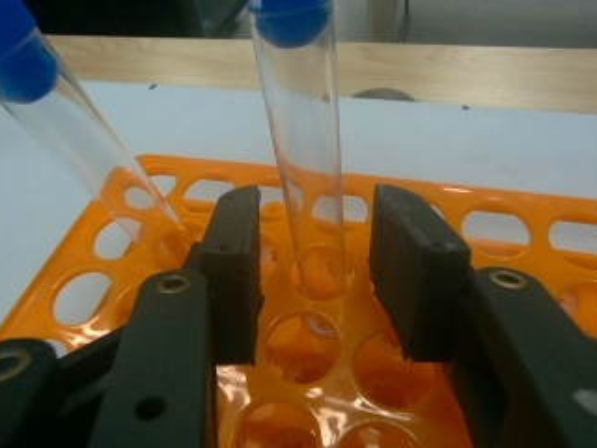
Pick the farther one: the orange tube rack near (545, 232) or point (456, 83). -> Point (456, 83).
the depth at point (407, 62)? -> Roughly 29.6cm.
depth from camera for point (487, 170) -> Roughly 19.5cm.
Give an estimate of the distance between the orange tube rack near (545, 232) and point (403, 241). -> Roughly 5.9cm.
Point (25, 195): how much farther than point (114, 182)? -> Roughly 12.5cm.
